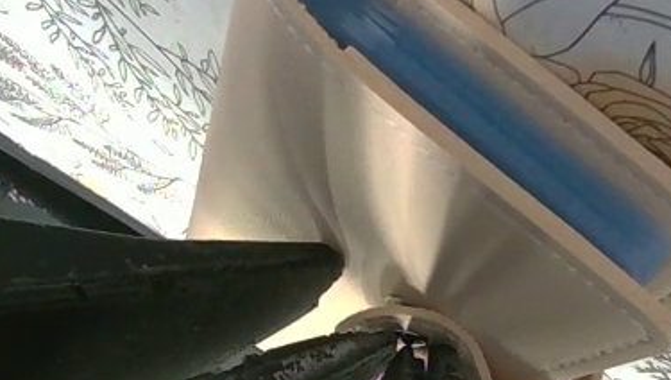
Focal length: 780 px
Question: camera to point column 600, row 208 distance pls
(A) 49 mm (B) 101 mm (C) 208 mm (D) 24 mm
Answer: B

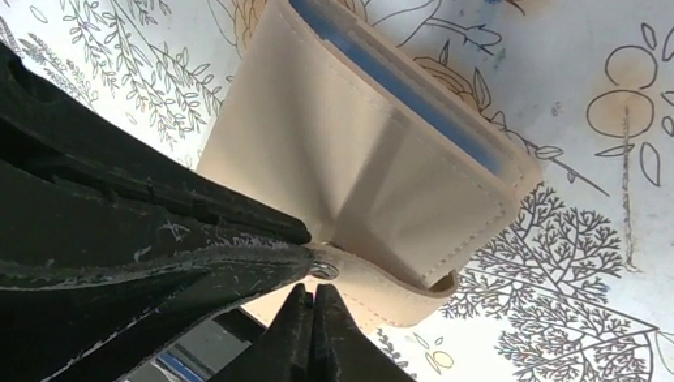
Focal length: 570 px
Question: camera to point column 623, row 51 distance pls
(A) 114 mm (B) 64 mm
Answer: A

